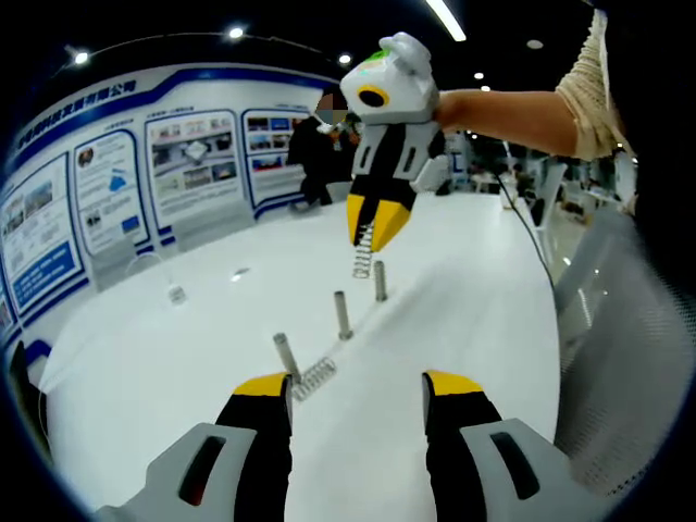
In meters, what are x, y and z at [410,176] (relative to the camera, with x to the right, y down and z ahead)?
(0.050, -0.076, 0.180)

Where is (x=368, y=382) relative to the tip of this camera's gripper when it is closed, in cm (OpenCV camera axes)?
(1.2, 4.9, 8.1)

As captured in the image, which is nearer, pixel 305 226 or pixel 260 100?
pixel 305 226

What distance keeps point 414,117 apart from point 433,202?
3.388 feet

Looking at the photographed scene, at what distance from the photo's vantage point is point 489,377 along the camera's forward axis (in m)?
0.17

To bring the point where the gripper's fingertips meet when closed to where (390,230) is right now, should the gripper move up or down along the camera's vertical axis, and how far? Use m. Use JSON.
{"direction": "up", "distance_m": 0.090}

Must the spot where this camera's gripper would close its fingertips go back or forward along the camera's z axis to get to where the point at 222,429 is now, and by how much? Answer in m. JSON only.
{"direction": "back", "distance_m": 0.064}

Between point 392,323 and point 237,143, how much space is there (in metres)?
2.39

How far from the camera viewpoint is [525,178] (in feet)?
9.90

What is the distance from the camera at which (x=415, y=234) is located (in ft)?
2.04

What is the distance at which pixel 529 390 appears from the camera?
0.14 metres

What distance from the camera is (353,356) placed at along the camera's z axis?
231 mm

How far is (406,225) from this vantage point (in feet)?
2.38

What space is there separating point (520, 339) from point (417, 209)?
0.86m

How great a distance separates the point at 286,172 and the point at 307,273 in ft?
7.69

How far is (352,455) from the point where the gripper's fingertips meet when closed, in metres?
0.08

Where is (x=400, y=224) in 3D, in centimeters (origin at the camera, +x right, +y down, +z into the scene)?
(4.3, -3.7, 19.7)

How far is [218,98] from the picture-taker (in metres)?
1.53

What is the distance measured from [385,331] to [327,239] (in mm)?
439

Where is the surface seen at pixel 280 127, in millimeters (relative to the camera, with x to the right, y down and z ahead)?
(-813, -1575, 2186)

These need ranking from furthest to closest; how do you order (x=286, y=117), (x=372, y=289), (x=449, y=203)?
(x=286, y=117)
(x=449, y=203)
(x=372, y=289)

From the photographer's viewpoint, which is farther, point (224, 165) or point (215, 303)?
point (224, 165)

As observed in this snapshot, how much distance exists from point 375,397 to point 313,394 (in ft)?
0.19

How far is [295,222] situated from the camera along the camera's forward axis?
3.294 feet

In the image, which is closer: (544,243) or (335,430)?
(335,430)

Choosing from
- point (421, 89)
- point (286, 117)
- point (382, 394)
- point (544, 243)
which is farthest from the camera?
point (286, 117)

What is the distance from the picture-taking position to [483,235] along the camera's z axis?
56.0 centimetres
